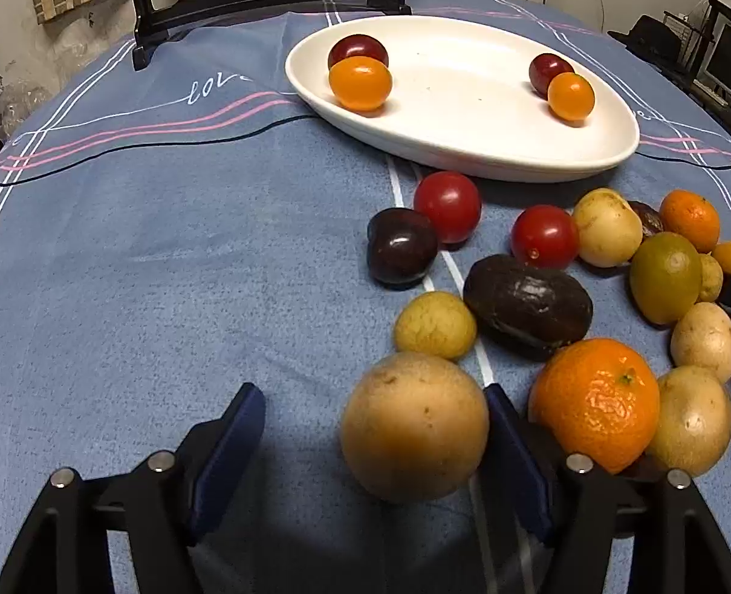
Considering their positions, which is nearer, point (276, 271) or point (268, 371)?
point (268, 371)

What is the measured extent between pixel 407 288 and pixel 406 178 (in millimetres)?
67

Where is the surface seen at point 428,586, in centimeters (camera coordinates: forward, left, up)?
(8.6, -1.9, -8.8)

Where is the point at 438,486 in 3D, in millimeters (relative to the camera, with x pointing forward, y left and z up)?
(87, -19, -50)

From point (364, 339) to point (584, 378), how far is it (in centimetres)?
7.7

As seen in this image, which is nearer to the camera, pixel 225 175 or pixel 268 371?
pixel 268 371

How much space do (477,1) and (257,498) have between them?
0.686 metres

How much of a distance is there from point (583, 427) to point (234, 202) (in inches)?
6.87

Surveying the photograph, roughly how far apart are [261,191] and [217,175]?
0.107 ft

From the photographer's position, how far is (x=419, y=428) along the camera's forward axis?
88 millimetres

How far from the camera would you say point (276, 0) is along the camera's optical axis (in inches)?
14.46

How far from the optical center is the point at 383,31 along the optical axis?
27.7 cm

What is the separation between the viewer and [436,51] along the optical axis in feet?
0.937

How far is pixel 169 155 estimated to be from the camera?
0.652 ft

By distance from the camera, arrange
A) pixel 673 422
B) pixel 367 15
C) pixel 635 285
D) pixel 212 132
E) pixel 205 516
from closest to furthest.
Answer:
pixel 205 516
pixel 673 422
pixel 635 285
pixel 212 132
pixel 367 15

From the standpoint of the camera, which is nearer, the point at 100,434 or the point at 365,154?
the point at 100,434

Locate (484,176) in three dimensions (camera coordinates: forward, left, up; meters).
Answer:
(0.169, -0.058, 0.059)

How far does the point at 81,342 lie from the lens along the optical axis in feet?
0.422

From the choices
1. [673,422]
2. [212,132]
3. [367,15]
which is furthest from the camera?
[367,15]

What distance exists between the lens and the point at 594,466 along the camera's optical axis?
0.221ft

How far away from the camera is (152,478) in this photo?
0.207 feet

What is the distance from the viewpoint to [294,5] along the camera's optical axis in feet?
1.371

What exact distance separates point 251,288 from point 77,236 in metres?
0.122
